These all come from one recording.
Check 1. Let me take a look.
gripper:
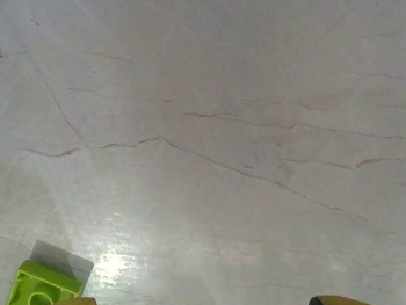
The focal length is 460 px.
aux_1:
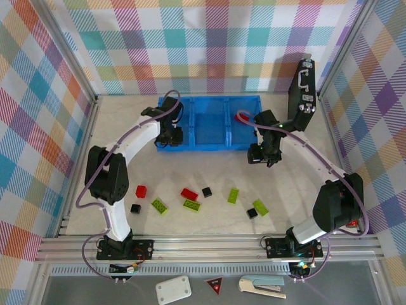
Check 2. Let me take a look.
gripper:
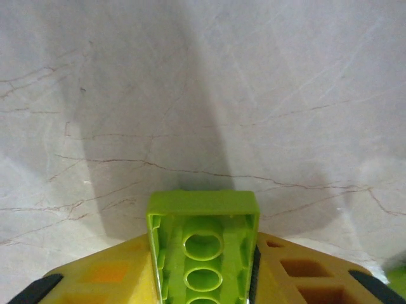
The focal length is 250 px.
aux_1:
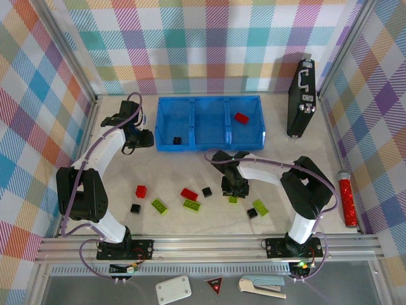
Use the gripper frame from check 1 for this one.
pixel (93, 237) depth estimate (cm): 22.7
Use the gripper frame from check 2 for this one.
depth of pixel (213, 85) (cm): 6.9
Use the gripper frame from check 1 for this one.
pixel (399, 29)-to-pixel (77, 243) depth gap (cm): 3.8
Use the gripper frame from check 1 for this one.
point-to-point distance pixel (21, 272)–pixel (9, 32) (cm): 11.3
